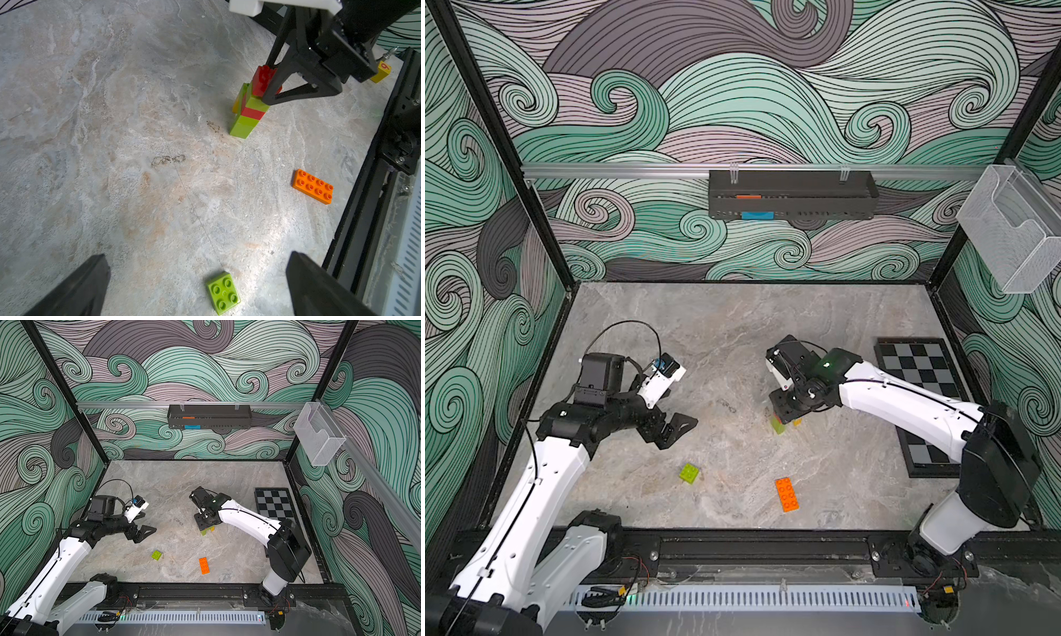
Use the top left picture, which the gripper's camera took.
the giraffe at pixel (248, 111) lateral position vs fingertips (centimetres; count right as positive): +8.0
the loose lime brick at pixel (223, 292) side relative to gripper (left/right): right
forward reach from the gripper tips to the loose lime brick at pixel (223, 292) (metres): 0.080
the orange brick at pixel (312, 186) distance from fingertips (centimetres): 29.3
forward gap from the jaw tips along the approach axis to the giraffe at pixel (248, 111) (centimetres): 22.2
